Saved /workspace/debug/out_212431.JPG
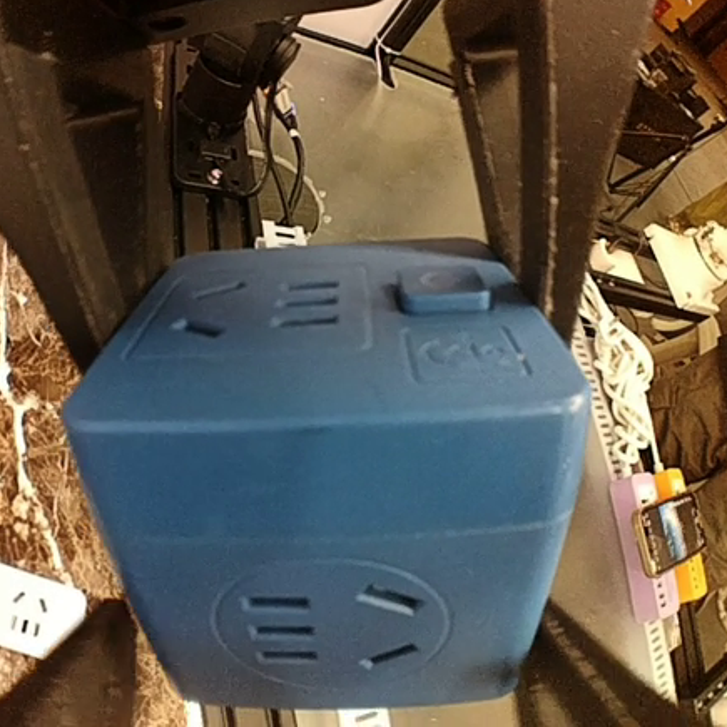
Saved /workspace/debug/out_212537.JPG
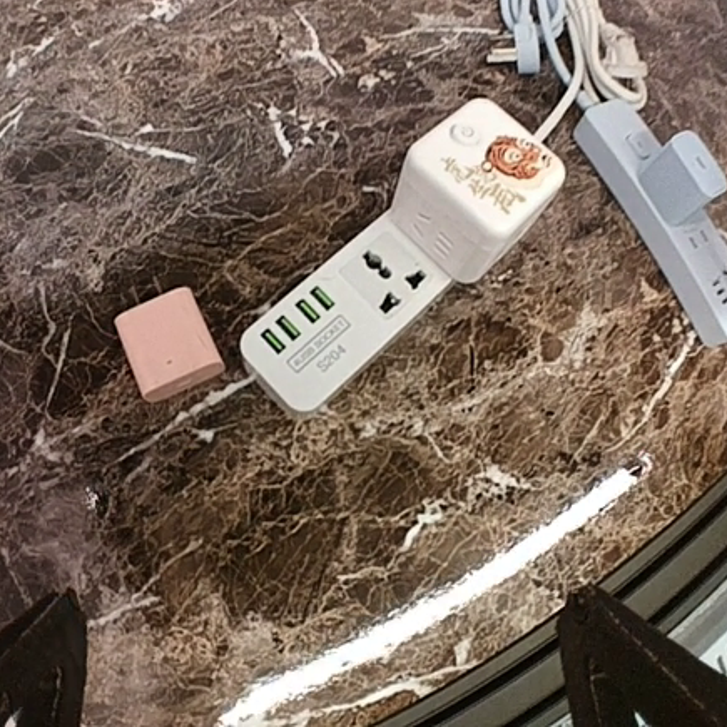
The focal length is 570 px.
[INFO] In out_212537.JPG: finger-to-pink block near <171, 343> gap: 7.6 inches
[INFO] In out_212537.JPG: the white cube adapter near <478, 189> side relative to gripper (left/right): right
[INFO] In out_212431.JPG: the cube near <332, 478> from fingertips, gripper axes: 0.0 inches to the left, 2.0 inches up, 0.7 inches back
